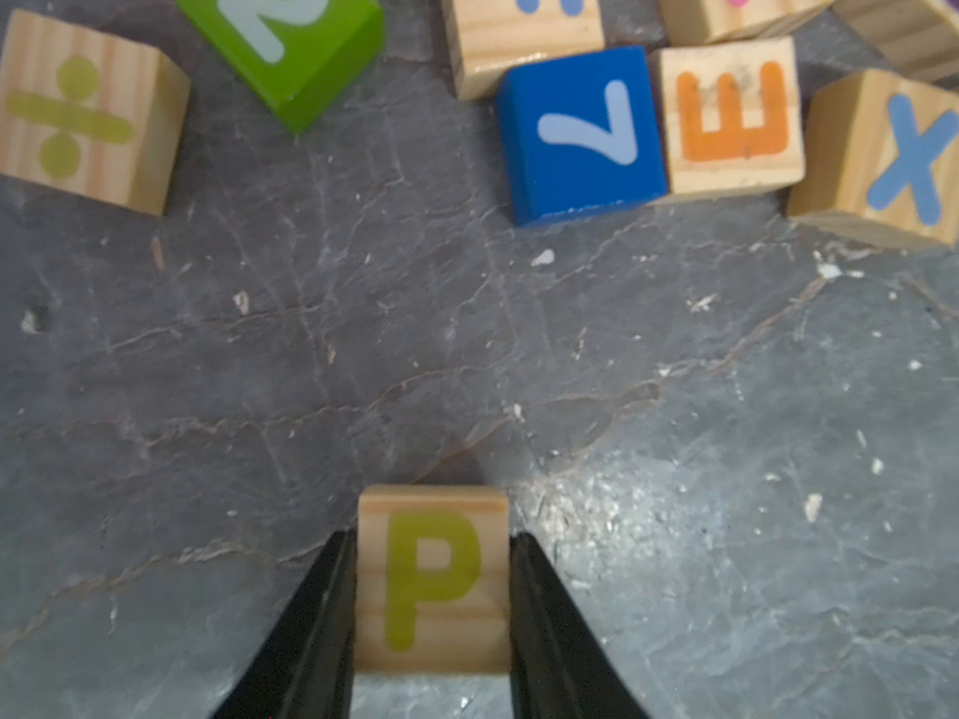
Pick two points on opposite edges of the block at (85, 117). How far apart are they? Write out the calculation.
Real size: about 3.0 cm
Opposite edges: (66, 190), (108, 35)
Size in pixels = sqrt((108 - 66)^2 + (190 - 35)^2) = 161 px
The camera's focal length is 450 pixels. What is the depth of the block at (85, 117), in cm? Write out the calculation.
Depth = focal length * real size / size in pixels = 450 * 3.0 / 161 = 8.4 cm
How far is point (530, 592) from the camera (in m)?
0.076
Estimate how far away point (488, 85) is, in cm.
10.0
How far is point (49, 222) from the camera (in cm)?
10.2
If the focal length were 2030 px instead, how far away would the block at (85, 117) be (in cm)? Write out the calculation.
Depth = focal length * real size / size in pixels = 2030 * 3.0 / 161 = 37.8 cm
